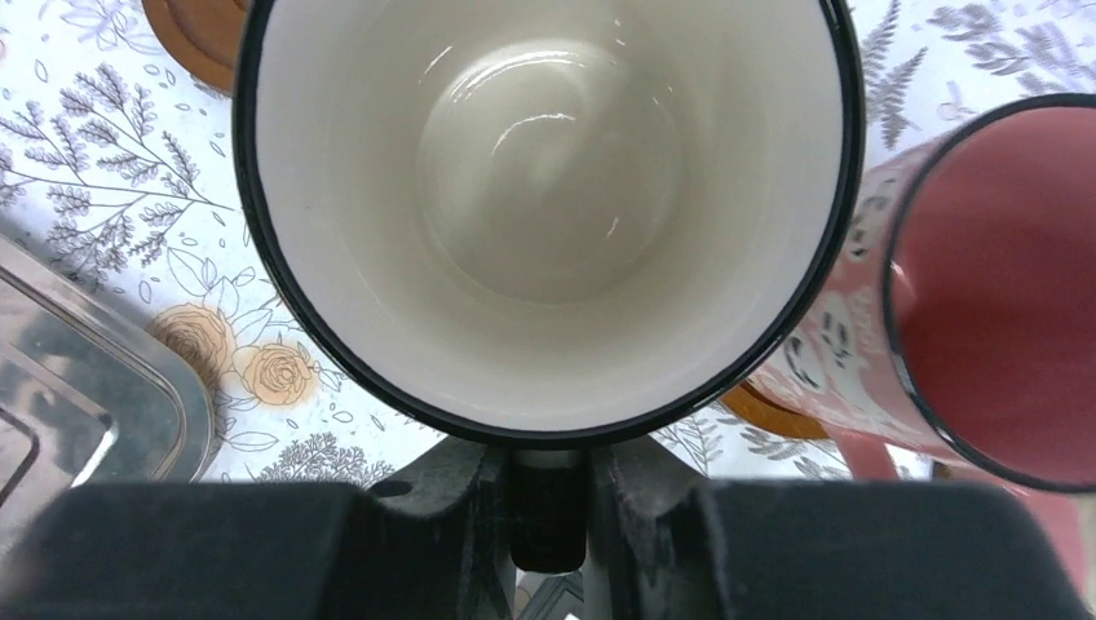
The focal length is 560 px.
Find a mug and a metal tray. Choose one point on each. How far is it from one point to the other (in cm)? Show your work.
Mug: pixel (546, 235), depth ≈ 11.2 cm
Metal tray: pixel (104, 399), depth ≈ 23.6 cm
Gap across the image ≈ 19.7 cm
Depth gap = 23.6 - 11.2 = 12.4 cm
Distance = sqrt(gap across the image^2 + depth gap^2) = sqrt(19.7^2 + 12.4^2) = 23.3 cm
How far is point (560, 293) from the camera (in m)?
0.112
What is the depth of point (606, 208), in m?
0.111
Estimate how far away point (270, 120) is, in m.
0.078
